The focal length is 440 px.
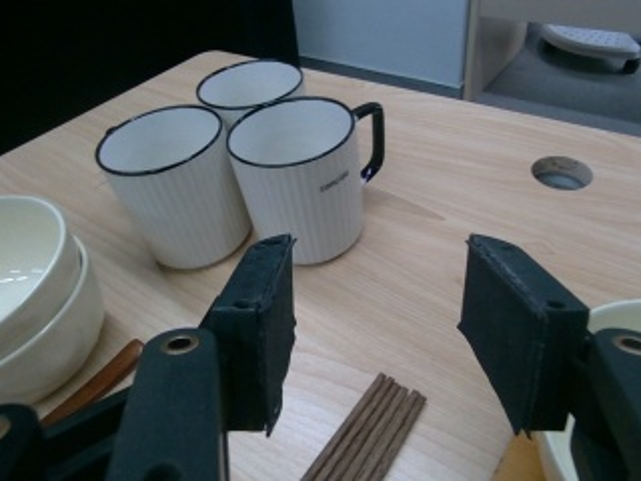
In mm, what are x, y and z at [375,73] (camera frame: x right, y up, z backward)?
(225, 678, -1750)

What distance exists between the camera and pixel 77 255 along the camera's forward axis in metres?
0.263

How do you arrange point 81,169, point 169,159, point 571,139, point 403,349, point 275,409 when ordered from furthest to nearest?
point 81,169 → point 571,139 → point 169,159 → point 403,349 → point 275,409

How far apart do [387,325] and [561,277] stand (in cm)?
12.5

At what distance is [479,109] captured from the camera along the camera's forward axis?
1.500 ft

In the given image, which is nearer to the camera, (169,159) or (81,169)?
(169,159)

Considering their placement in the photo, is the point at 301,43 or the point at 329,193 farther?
the point at 301,43

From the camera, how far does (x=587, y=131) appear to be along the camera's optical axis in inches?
15.83

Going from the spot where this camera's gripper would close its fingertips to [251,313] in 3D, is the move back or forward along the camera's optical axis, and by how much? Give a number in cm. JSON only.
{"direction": "back", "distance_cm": 4.1}

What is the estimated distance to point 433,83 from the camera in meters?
1.616

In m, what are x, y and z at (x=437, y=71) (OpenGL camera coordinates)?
(0.433, 0.624, -1.577)

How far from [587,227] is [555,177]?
0.069 metres

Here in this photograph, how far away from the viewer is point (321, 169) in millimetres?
266

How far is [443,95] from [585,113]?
492 millimetres

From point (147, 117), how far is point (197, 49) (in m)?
1.526

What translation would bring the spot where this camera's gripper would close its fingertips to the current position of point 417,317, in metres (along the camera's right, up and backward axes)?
(0.049, -0.044, -0.171)

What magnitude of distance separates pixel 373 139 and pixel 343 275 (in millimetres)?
115

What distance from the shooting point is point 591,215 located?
1.067 feet

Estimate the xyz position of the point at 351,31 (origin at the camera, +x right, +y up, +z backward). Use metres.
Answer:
(0.124, 0.824, -1.701)

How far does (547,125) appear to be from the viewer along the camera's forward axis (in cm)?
41.8

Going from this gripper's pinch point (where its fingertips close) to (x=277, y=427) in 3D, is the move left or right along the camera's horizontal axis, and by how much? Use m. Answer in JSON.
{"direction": "left", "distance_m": 0.039}

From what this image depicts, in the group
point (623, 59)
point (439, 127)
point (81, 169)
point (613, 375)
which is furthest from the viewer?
point (623, 59)

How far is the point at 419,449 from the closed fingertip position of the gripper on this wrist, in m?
0.157

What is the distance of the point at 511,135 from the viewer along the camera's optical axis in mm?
416

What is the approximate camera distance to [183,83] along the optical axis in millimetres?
606

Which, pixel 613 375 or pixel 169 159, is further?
pixel 169 159

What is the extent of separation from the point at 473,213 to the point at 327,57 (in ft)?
5.557
